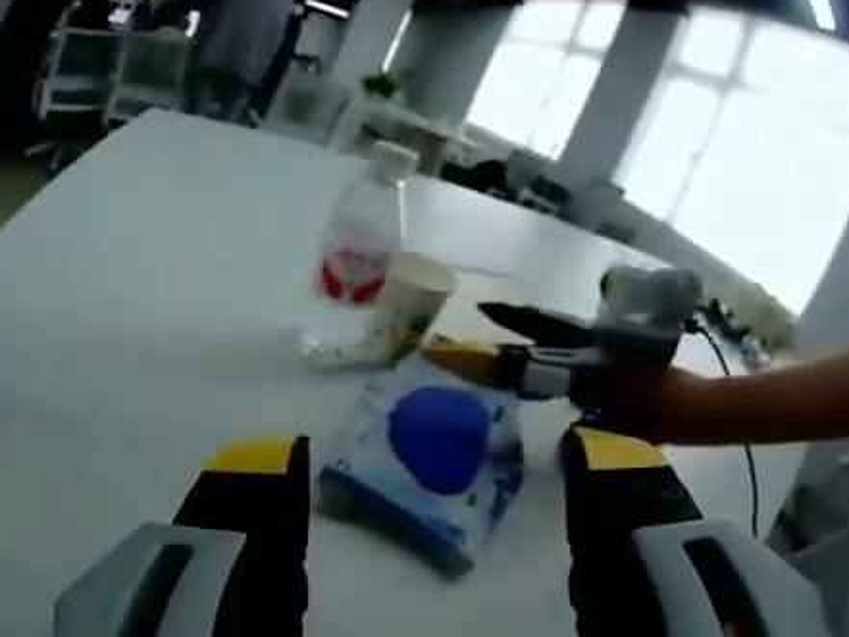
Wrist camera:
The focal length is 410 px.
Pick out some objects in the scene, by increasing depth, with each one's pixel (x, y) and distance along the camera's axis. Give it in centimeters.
1. blue white plastic packet: [428, 458]; 25.4 cm
2. clear plastic bottle: [364, 228]; 27.4 cm
3. paper cup: [416, 289]; 32.6 cm
4. office chair: [151, 68]; 166.0 cm
5. office chair: [307, 106]; 207.2 cm
6. green potted plant: [384, 85]; 351.8 cm

